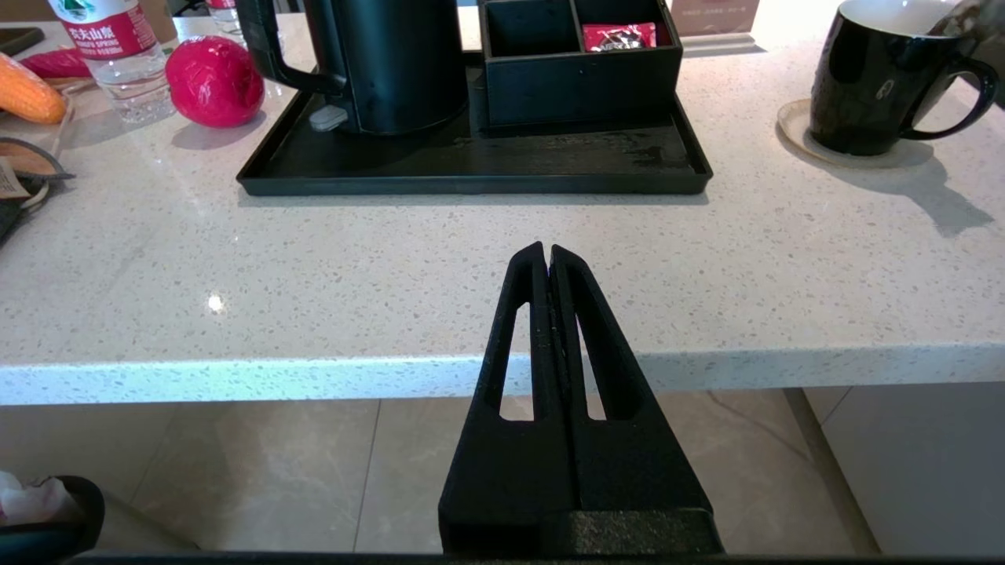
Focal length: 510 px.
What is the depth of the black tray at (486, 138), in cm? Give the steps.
True span ≈ 35.6 cm
Edges: (264, 139), (695, 138)
Span in pixels = √((695 − 264)² + (139 − 138)²) = 431 px
Depth = focal length × true span ÷ span in pixels = 510 × 35.6 ÷ 431 = 42.1 cm
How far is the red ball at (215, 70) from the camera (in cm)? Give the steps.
True span ≈ 7.7 cm
Edges: (215, 36), (215, 127)
Span in pixels = 127 − 36 = 91 px
Depth = focal length × true span ÷ span in pixels = 510 × 7.7 ÷ 91 = 43.2 cm
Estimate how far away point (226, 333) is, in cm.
29.6
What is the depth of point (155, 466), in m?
1.196
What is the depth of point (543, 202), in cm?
37.7
